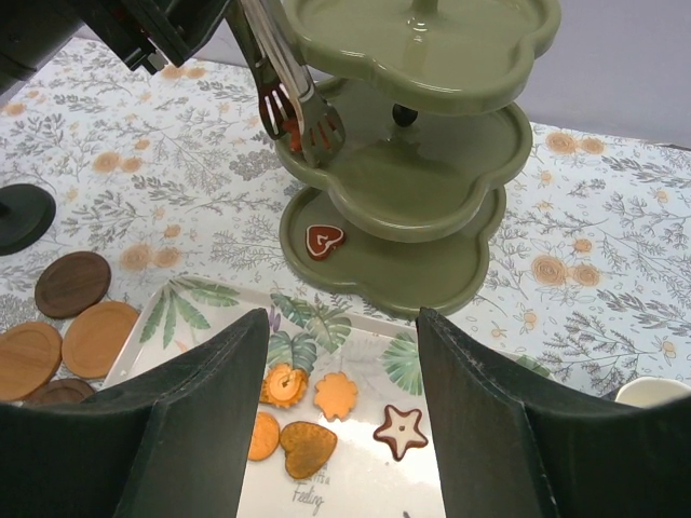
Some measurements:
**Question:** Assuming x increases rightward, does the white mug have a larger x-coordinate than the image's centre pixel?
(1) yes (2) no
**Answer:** 1

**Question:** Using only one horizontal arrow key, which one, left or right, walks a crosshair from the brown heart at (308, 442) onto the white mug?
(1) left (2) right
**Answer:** 2

